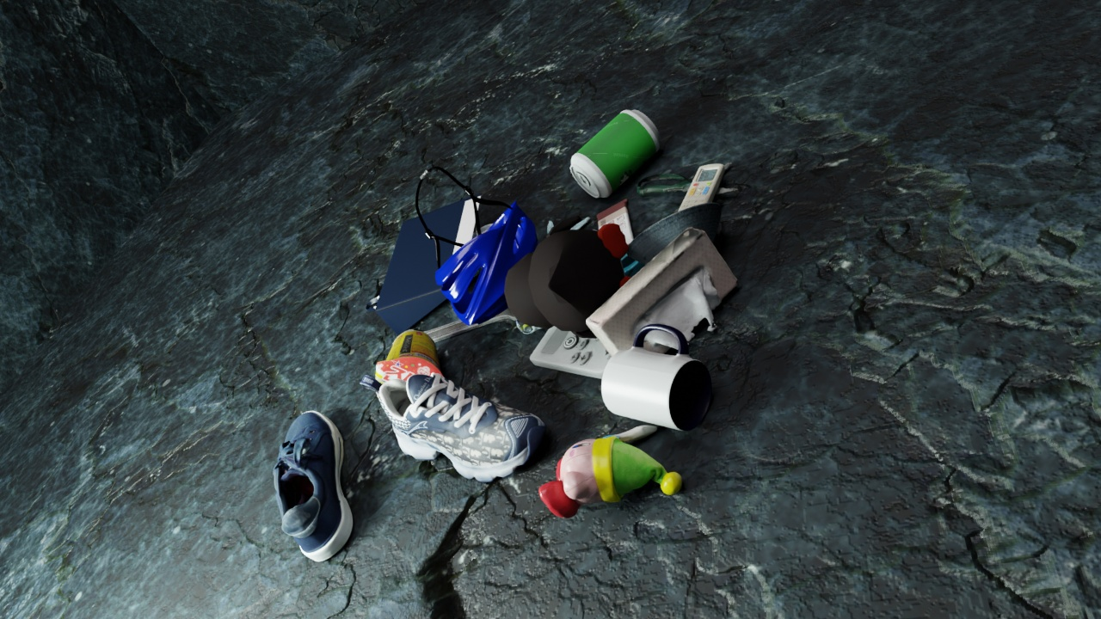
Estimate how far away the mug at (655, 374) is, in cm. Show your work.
Endpoints: (601, 378), (711, 378)
Real size ≈ 12.4 cm
Size in the image = 711 − 601 = 110 px
Focal length ≈ 790 px
Depth = focal length × real size ÷ size in the image = 790 × 12.4 ÷ 110 = 89.1 cm
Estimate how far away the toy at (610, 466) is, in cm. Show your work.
Endpoints: (543, 504), (680, 475)
Real size ≈ 15.1 cm
Size in the image = √((680 − 543)² + (504 − 475)²) = 140 px
Depth = focal length × real size ÷ size in the image = 790 × 15.1 ÷ 140 = 85.2 cm
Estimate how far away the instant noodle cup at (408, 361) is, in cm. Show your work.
Endpoints: (374, 373), (442, 373)
Real size ≈ 10.1 cm
Size in the image = 442 − 374 = 68 px
Depth = focal length × real size ÷ size in the image = 790 × 10.1 ÷ 68 = 117.3 cm
